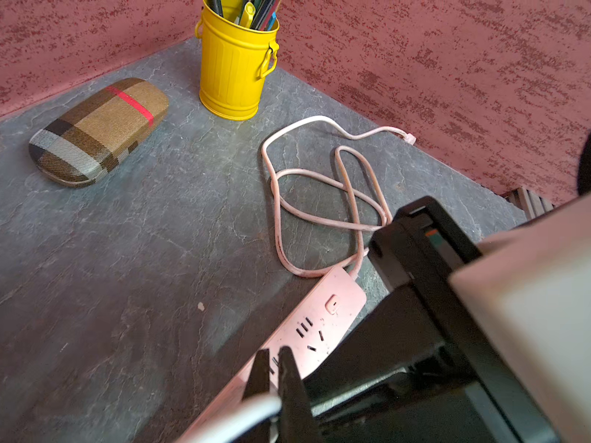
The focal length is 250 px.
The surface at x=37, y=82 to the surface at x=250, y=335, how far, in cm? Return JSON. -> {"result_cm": 37.6}
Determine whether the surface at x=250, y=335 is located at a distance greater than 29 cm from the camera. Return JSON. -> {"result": false}
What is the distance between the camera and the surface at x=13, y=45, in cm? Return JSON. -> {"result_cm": 23.6}
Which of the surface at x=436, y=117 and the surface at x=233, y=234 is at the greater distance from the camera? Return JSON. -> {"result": "surface at x=436, y=117"}
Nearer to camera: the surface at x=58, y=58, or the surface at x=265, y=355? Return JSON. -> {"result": "surface at x=265, y=355"}
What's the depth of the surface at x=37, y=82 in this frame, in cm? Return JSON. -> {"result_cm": 27.2}
